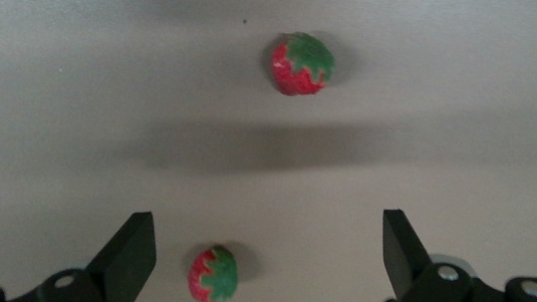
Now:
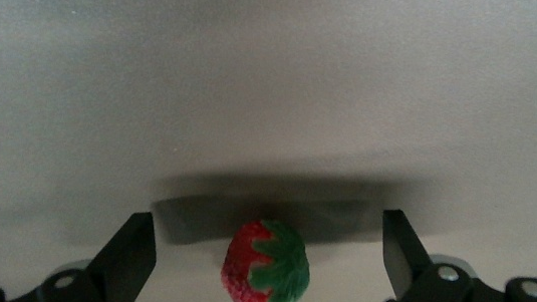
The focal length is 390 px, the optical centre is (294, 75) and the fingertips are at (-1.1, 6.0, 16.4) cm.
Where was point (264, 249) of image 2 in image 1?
[210, 266]
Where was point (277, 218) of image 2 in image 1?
[223, 248]
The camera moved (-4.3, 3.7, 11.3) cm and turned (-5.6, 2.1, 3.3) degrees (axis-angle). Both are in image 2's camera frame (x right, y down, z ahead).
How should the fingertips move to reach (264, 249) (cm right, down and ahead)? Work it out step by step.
Match in image 1: (210, 266)
Lens distortion: small
With the camera's turn undone = (210, 266) rotated by (5.6, -2.1, -3.3) degrees = (209, 227)
Shift in x = 209 - 264 = -55 px
Pixels from centre = 209 - 294 = -85 px
Depth = (focal length * move right - pixels from centre * move ahead) / shift = (390 * (-4.3) - (-85) * 11.3) / (-55) = (-1677 - (-960.5)) / (-55) = -716.5 / (-55) = 13.0 cm
Right of the camera = (x - centre x) * depth / focal length = (264 - 294) * 13.0 / 390 = -1.0 cm
Down from the camera = (y - centre y) * depth / focal length = (249 - 75) * 13.0 / 390 = 5.8 cm
From the fingertips = (right, down, depth) - fingertips = (-1.0, 5.8, 13.0) - (-1.1, 6.0, 16.4) = (0.1, -0.2, -3.4) cm
Between the fingers? maybe
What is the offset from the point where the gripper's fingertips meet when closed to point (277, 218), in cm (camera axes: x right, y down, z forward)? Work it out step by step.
Match in image 1: (223, 248)
Lens distortion: small
With the camera's turn undone = (223, 248) rotated by (5.6, -2.1, -3.3) degrees = (220, 209)
Shift in x = 220 - 277 = -57 px
Pixels from centre = 220 - 294 = -74 px
Depth = (focal length * move right - pixels from centre * move ahead) / shift = (390 * (-4.3) - (-74) * 11.3) / (-57) = (-1677 - (-836.2)) / (-57) = -840.8 / (-57) = 14.8 cm
Right of the camera = (x - centre x) * depth / focal length = (277 - 294) * 14.8 / 390 = -0.6 cm
Down from the camera = (y - centre y) * depth / focal length = (218 - 75) * 14.8 / 390 = 5.4 cm
From the fingertips = (right, down, depth) - fingertips = (-0.6, 5.4, 14.8) - (-1.1, 6.0, 16.4) = (0.5, -0.6, -1.6) cm
Between the fingers? yes
